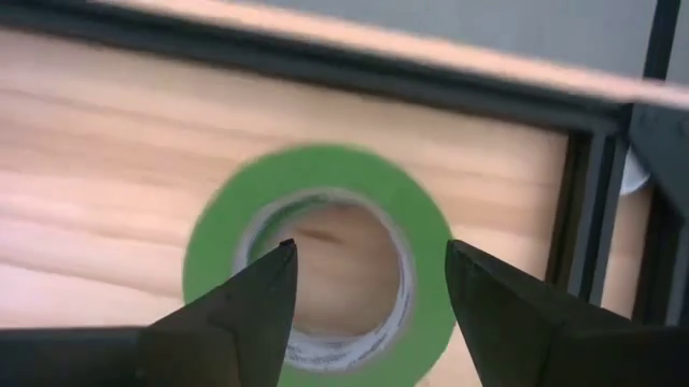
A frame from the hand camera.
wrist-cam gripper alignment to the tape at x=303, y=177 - left by 1.1 inches / up by 0.4 inches
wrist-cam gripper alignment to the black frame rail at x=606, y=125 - right by 5.1 inches / up by 1.0 inches
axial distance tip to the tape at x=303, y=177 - 1.9 inches
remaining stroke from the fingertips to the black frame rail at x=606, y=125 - 3.6 inches
